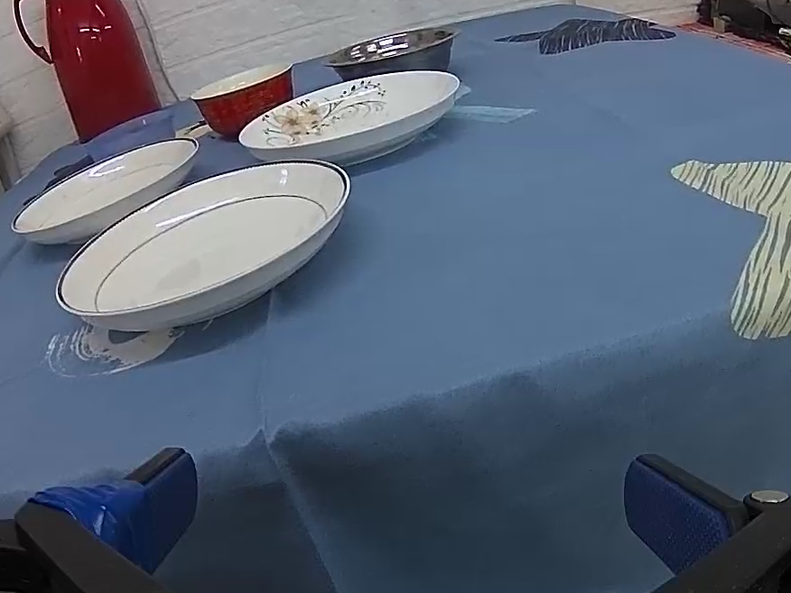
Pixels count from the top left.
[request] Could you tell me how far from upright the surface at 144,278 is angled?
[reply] 81 degrees
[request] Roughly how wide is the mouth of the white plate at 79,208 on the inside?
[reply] 16.1 cm
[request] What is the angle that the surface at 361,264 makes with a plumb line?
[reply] 90 degrees
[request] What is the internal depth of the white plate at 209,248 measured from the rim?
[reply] 2.5 cm
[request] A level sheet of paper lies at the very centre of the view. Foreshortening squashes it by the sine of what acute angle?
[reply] 30 degrees
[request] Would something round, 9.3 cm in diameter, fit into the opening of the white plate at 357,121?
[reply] yes
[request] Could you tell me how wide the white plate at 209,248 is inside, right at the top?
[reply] 17.0 cm
